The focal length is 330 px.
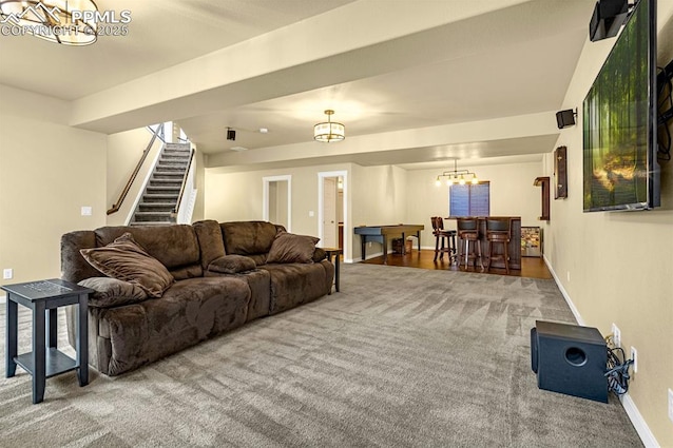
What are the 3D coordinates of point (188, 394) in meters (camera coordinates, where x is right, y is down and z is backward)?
(-0.85, 0.98, -1.89)

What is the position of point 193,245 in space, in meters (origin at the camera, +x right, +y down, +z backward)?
(-1.41, 0.21, -3.25)

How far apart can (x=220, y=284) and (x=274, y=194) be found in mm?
7101

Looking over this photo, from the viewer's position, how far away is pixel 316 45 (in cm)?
250

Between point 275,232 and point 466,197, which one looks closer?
point 275,232

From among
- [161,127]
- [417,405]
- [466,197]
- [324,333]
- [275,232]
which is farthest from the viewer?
[466,197]

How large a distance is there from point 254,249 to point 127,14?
2445 mm

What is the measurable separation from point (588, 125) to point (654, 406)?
1.76 metres

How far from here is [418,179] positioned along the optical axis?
10.6 m

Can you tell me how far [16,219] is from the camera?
158 inches

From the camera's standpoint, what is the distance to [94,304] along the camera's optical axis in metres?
2.10

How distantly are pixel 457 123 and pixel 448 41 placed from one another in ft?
10.8

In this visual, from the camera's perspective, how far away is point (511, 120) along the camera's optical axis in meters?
4.98

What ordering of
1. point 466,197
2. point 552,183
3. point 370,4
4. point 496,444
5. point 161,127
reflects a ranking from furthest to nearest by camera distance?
point 466,197
point 161,127
point 552,183
point 370,4
point 496,444

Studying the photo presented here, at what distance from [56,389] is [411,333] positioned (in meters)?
2.49

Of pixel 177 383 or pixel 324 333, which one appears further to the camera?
pixel 324 333

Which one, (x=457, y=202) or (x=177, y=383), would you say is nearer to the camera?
(x=177, y=383)

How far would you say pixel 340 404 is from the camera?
1.80 metres

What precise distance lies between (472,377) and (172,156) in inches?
312

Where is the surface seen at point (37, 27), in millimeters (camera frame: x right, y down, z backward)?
(-2148, -1409, -2374)

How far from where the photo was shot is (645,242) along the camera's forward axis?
1.56 meters

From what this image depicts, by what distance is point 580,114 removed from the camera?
10.0 feet

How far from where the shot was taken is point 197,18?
8.24ft
